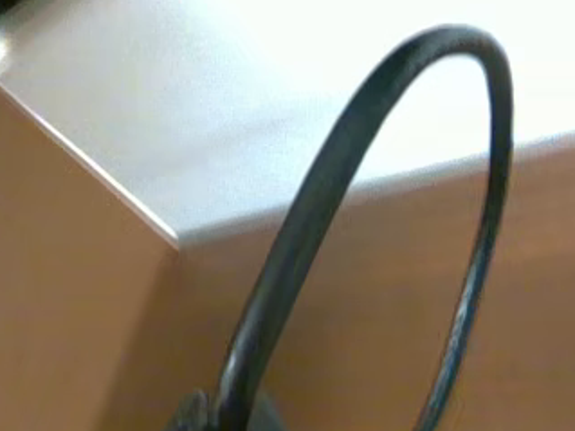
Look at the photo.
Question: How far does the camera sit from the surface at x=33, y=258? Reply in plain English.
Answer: About 710 mm from the camera.

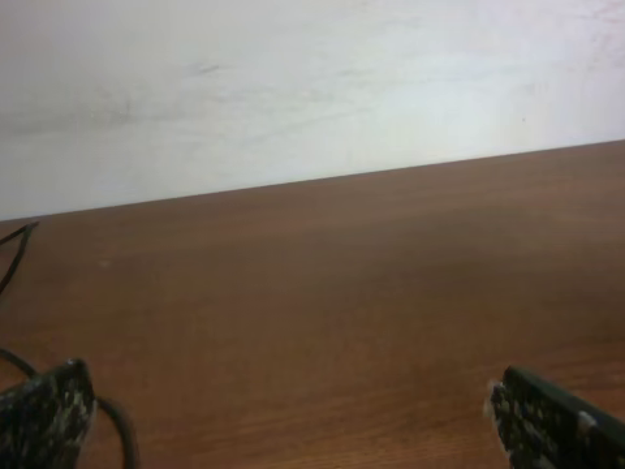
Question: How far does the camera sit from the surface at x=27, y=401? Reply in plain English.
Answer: About 70 mm from the camera.

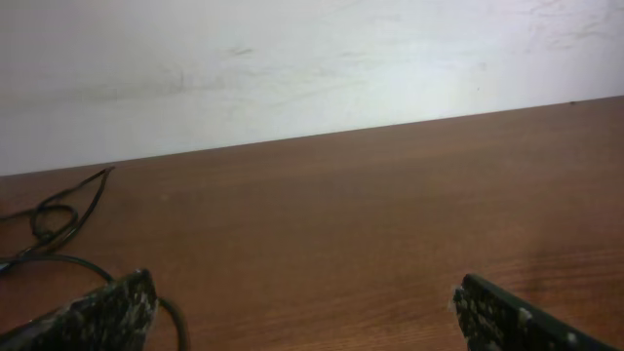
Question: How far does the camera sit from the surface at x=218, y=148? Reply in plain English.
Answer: About 621 mm from the camera.

